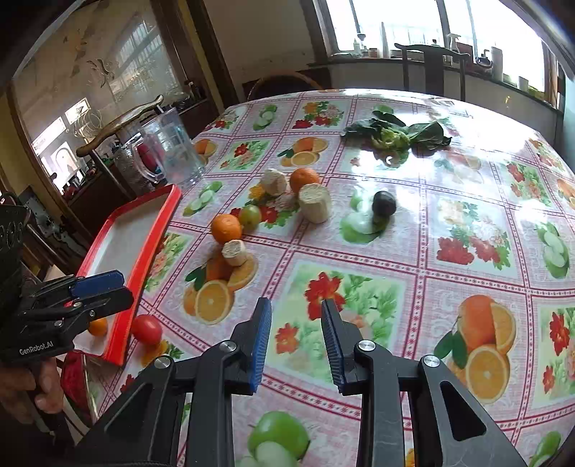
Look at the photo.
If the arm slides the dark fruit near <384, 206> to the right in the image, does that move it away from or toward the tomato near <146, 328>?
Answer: Away from
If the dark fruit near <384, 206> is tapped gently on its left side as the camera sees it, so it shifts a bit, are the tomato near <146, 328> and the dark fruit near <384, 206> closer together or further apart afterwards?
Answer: Further apart
